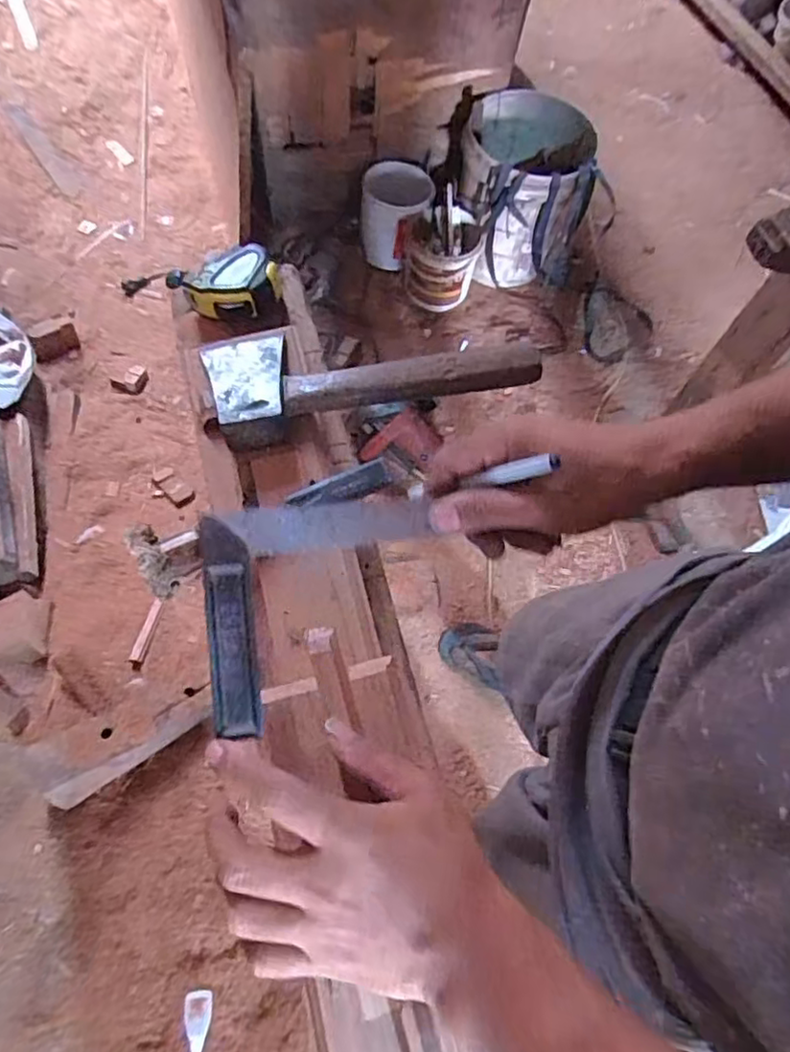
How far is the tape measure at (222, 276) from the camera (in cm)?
60.6
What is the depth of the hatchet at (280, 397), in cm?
53.1
